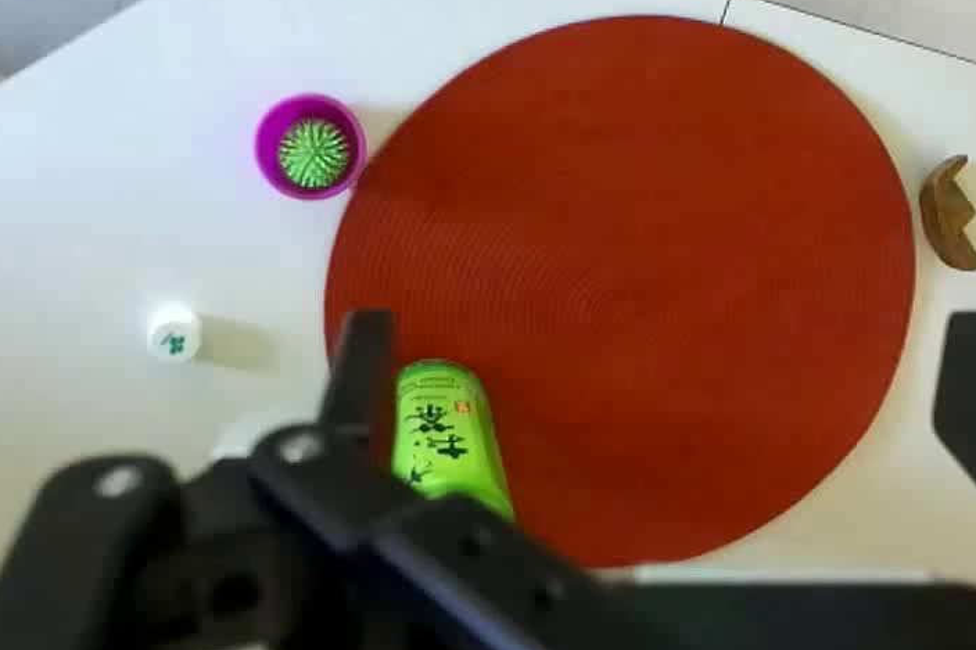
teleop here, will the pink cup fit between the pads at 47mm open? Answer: No.
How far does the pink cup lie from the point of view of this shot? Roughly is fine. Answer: About 550mm.
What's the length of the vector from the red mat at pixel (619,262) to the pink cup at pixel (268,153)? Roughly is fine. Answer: About 216mm.
